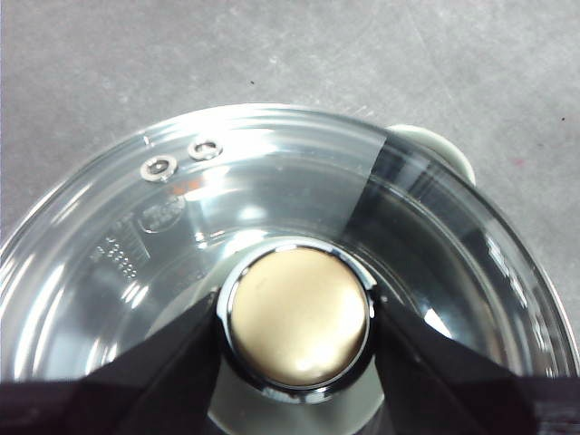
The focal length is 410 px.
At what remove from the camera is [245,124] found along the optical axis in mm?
213

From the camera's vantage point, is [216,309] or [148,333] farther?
[148,333]

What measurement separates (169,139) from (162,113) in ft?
0.701

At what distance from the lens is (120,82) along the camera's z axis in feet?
1.362

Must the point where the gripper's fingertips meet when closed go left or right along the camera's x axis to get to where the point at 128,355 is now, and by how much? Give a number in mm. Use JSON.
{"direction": "left", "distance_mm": 36}

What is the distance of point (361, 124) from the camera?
0.714 feet

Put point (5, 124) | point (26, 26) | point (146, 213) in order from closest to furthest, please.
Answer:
point (146, 213), point (5, 124), point (26, 26)

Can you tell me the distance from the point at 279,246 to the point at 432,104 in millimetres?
376

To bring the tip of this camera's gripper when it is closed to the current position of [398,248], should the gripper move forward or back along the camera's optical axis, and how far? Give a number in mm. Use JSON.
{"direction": "forward", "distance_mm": 81}

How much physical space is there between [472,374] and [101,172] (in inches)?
7.13

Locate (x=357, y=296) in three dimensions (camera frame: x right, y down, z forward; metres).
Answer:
(0.017, 0.022, 0.113)

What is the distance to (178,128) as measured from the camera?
0.684 feet

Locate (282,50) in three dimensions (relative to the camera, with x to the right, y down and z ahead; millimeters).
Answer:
(-16, -187, 460)

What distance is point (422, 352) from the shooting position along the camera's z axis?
0.091 meters

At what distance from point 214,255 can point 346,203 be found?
75 mm

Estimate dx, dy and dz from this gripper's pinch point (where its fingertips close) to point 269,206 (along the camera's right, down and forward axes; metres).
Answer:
(-0.014, -0.033, 0.087)

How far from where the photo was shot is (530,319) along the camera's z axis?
17.3 cm

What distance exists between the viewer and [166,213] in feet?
0.681

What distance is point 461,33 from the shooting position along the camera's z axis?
1.652 feet

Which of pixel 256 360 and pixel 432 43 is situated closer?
pixel 256 360

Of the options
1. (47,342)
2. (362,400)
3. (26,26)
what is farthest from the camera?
(26,26)

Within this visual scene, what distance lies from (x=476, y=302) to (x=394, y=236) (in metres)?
0.049

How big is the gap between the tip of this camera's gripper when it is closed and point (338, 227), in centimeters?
9.6

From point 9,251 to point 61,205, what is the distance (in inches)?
1.10

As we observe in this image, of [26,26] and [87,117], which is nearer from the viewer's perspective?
[87,117]

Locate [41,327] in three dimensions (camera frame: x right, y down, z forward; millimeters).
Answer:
(-109, 47, 177)

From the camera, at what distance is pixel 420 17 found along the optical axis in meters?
0.512
